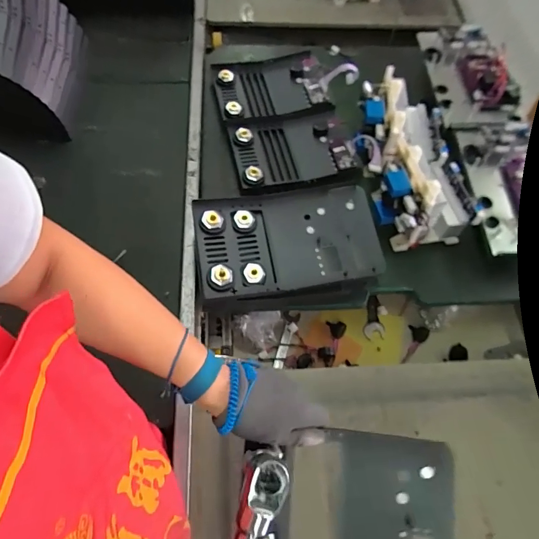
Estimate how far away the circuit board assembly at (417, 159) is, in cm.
65.5
